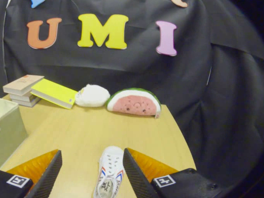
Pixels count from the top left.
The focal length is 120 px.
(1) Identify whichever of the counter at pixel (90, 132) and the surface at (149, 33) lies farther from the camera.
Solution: The surface at (149, 33).
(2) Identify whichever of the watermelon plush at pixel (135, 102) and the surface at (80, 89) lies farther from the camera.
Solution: The surface at (80, 89).
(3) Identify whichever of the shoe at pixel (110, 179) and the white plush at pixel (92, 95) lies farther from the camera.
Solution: The white plush.
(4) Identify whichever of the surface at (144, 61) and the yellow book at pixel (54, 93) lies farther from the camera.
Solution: The surface at (144, 61).
